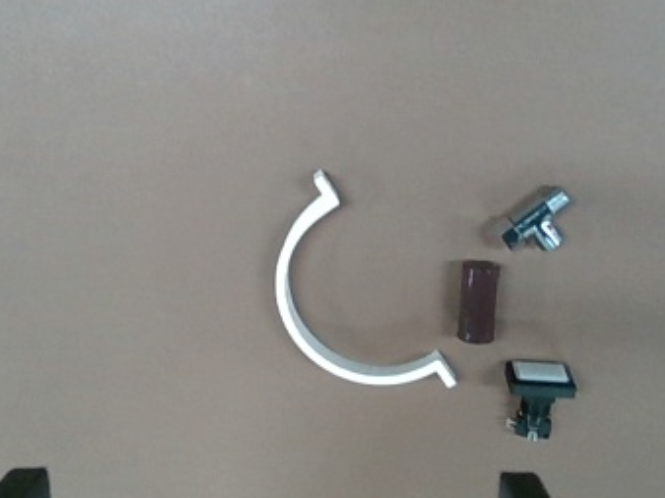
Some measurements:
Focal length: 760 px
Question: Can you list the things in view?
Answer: White curved clip, metal fitting, dark brown cylinder, black piece with a pale face, dark gripper tips

Question: What distance is there between the black white-faced switch located at (540,387) and the surface at (418,48)? (Unit: millimeters) Format: JSON
Answer: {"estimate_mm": 278}

Question: Compute the norm of the vector from the brown block located at (477,300) to the small metal fitting located at (540,220). (Unit: millimeters) Format: JSON
Answer: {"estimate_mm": 78}

Question: The white curved clip located at (303,340) is how far from the camera? (Unit: millimeters) Format: JSON
Answer: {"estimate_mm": 609}

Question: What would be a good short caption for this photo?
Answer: Four small parts on a brown surface

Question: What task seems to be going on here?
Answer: Possibly picking up or sorting small parts; nothing is gripped yet

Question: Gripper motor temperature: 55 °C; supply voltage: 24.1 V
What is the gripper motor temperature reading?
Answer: 55 °C

Question: Could you work out the distance between the surface at (512,248) and the white curved clip located at (303,340)? (Unit: millimeters) Format: JSON
Answer: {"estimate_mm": 179}

